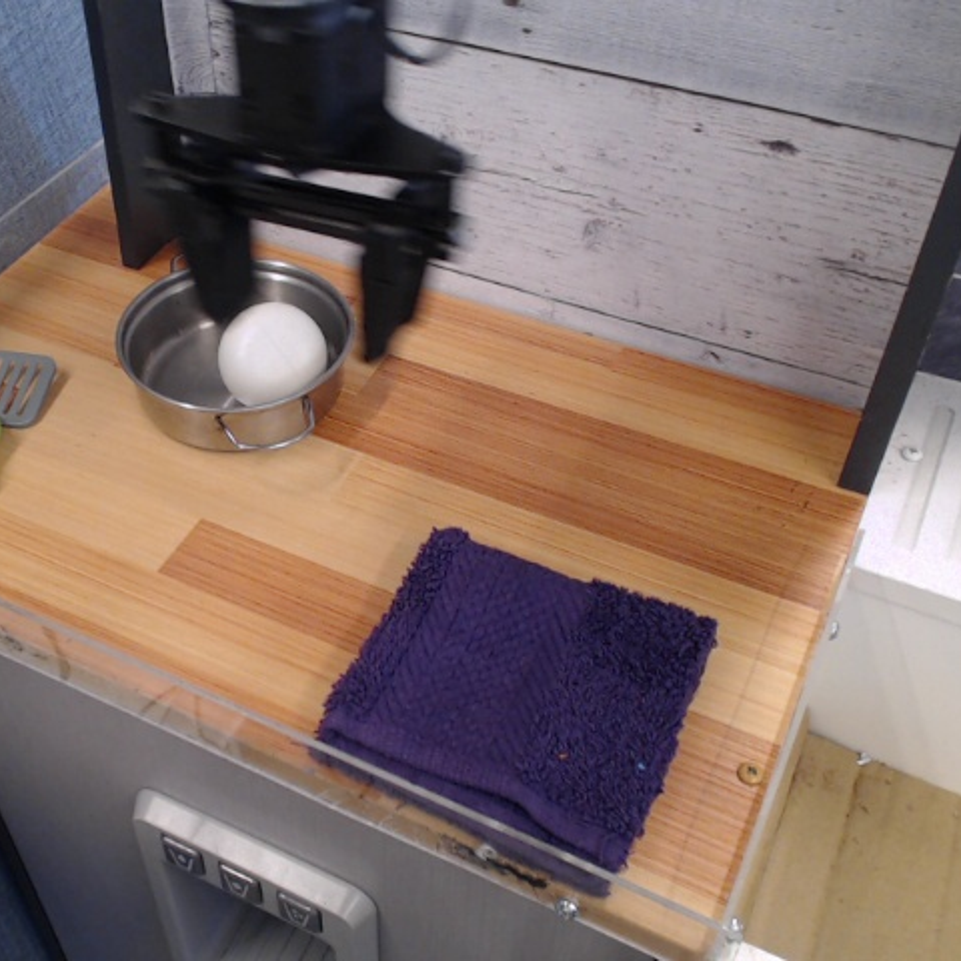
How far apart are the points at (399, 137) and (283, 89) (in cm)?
3.7
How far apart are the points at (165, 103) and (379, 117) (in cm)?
6.5
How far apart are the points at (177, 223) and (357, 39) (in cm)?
7.9
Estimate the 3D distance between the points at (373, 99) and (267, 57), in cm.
4.3
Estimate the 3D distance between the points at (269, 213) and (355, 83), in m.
0.05
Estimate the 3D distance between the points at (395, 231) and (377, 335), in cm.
3.8
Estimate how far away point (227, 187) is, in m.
0.37
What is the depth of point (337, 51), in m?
0.33
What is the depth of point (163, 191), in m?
0.38
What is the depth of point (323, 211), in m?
0.36
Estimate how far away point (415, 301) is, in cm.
38.2
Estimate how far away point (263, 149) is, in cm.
34.2
